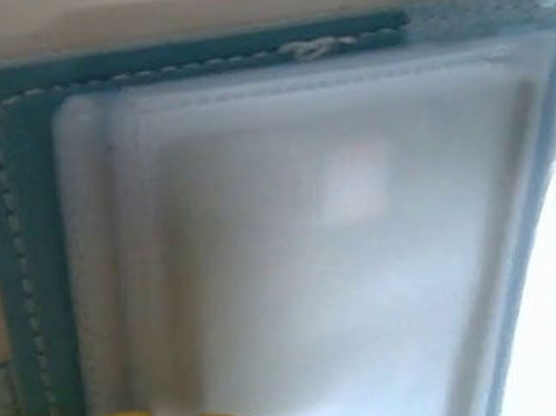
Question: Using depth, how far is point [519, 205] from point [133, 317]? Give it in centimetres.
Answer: 6.1cm

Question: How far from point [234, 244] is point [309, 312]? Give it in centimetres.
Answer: 1.7cm

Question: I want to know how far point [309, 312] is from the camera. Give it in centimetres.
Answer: 9.8cm

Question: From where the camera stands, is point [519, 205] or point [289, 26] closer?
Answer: point [289, 26]

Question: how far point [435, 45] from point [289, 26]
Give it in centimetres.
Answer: 2.0cm

